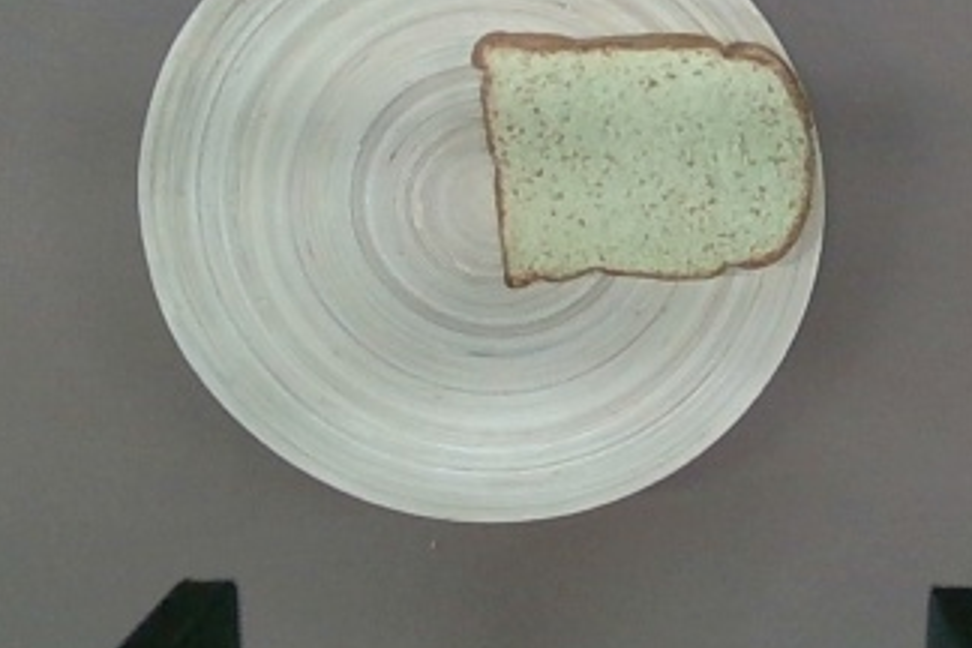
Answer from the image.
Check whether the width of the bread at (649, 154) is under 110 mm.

No.

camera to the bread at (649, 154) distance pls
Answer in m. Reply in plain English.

The bread at (649, 154) lies at roughly 0.506 m from the camera.

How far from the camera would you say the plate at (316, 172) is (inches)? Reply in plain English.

Seen from the camera, the plate at (316, 172) lies at a depth of 20.8 in.

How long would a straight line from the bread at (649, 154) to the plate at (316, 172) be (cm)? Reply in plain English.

The Euclidean distance from the bread at (649, 154) to the plate at (316, 172) measures 15.4 cm.

